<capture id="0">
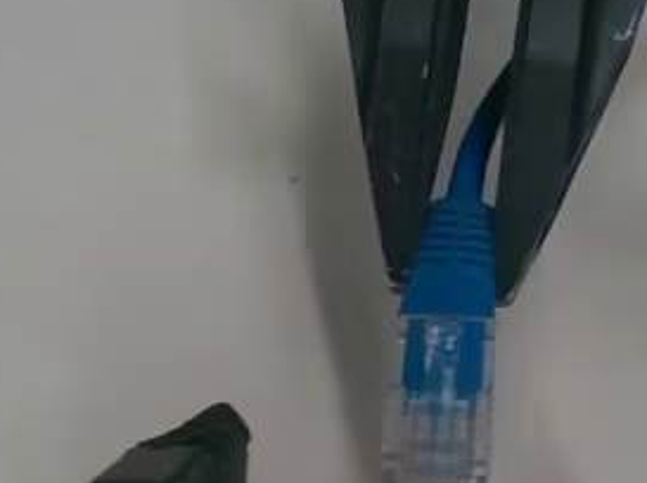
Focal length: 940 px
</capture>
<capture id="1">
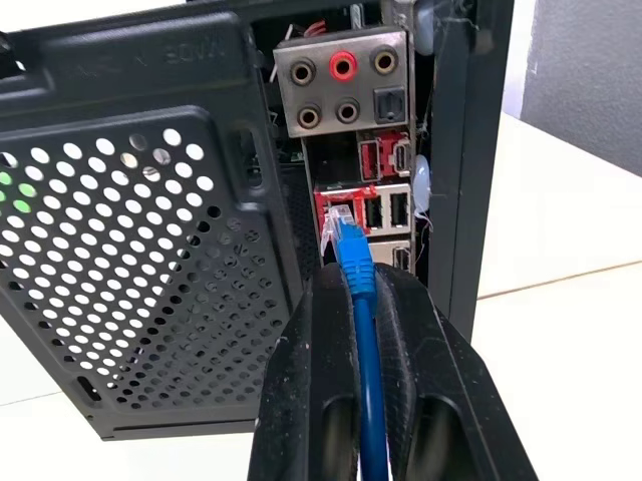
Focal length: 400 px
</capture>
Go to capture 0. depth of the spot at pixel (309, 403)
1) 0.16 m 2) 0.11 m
1)
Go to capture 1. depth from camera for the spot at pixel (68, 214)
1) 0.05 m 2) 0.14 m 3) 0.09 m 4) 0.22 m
2)
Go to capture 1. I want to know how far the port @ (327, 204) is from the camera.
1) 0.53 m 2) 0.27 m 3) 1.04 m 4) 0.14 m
4)
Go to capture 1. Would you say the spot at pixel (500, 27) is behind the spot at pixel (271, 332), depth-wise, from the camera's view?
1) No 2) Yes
1)
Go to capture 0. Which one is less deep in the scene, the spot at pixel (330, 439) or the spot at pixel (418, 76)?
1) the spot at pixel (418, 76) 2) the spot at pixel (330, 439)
1)
